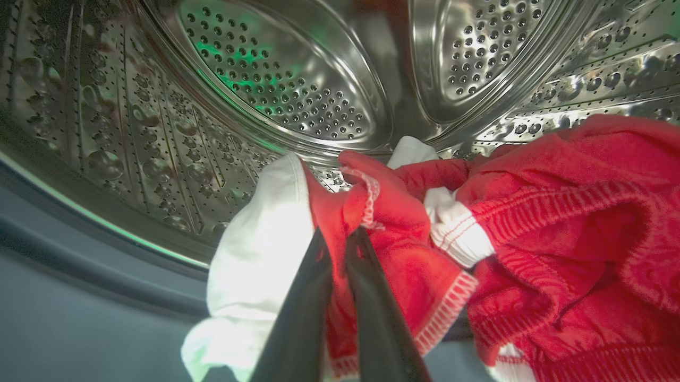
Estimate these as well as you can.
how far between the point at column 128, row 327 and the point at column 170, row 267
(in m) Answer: ~0.037 metres
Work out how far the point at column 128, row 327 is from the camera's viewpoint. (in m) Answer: ~0.119 metres
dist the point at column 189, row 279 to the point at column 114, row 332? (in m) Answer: ~0.043 metres
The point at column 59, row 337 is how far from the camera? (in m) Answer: ~0.098 metres
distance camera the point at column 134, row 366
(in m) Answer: ~0.111 metres
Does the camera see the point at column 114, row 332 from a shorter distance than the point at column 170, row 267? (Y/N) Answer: Y
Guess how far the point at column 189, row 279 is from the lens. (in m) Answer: ~0.152 metres
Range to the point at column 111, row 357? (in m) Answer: ~0.108 metres
